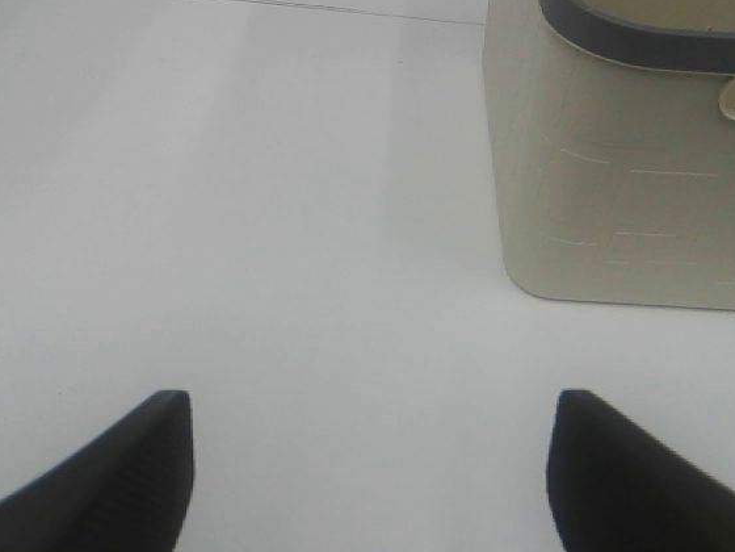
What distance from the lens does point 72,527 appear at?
0.07 metres

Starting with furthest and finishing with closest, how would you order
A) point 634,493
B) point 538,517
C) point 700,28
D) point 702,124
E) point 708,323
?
point 700,28, point 708,323, point 538,517, point 702,124, point 634,493

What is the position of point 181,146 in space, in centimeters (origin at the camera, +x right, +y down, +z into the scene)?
(-15.4, -10.7, 54.6)

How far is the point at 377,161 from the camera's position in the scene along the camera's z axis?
0.54 m

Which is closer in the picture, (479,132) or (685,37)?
(685,37)

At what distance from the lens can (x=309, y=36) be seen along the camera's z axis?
2.169ft

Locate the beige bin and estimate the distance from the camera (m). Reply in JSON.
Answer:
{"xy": [635, 172], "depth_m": 0.348}

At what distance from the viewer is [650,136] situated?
1.075 ft

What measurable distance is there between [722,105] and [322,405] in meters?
0.27

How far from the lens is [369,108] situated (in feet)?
1.93

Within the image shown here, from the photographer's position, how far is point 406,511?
358 millimetres

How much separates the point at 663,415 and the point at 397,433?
160 mm

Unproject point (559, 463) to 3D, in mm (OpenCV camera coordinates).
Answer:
(34, 33, 116)

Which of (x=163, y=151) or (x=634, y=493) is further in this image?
(x=163, y=151)

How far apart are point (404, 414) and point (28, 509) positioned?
1.072 feet

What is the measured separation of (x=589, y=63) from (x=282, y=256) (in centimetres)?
24.8

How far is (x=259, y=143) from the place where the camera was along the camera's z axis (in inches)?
21.71

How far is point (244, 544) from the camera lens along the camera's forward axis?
0.35 m
